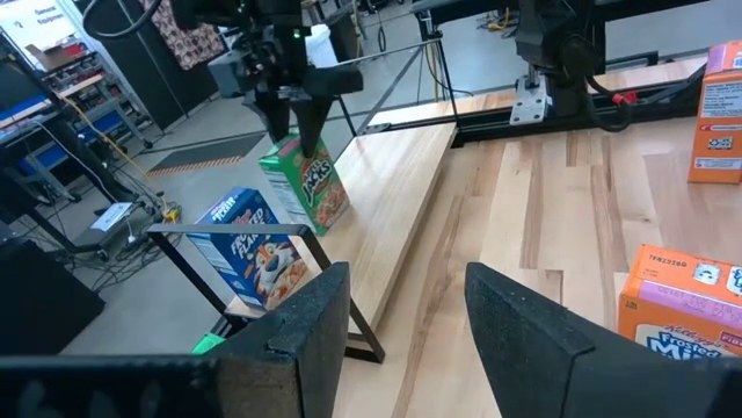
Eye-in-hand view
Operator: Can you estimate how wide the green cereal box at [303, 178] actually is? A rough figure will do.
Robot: 8 centimeters
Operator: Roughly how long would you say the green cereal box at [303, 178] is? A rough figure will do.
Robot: 12 centimeters
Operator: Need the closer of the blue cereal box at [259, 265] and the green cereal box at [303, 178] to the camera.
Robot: the blue cereal box
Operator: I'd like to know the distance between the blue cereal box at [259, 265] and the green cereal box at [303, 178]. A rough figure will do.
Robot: 12 centimeters
